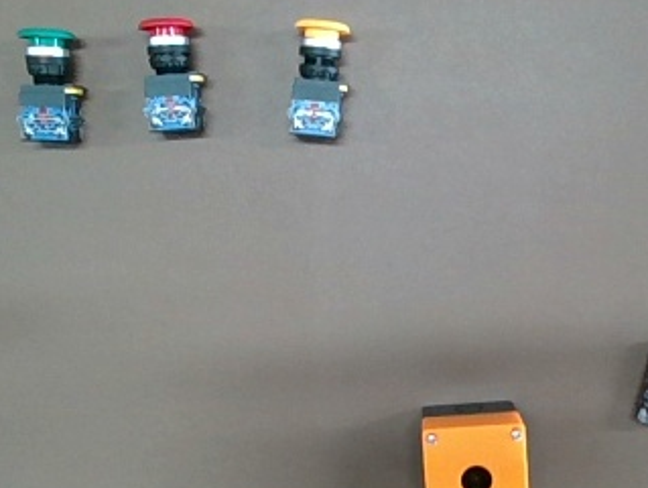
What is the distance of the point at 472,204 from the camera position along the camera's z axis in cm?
58.0

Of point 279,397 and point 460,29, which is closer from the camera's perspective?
point 460,29

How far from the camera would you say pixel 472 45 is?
57.1cm

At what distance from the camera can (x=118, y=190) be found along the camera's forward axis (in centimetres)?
61.0

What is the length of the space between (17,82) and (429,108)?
305mm

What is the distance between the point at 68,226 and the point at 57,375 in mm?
116

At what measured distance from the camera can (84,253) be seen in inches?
24.27

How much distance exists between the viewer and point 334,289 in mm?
597

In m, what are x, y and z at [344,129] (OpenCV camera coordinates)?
(0.016, -0.084, 0.587)

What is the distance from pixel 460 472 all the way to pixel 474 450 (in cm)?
1.9

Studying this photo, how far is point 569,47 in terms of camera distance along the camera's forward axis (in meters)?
0.56

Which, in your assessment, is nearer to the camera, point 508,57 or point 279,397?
point 508,57

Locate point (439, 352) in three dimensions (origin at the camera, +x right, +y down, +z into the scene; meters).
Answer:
(0.089, 0.083, 0.592)

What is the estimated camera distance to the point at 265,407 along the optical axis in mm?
610

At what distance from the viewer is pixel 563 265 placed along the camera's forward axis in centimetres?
57.6

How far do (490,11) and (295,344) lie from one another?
28.5 centimetres

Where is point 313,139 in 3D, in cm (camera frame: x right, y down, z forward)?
(-0.6, -7.7, 59.0)

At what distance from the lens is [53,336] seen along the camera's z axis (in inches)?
24.58

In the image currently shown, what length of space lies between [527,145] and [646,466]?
0.27m

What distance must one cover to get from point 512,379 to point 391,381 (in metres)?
0.09
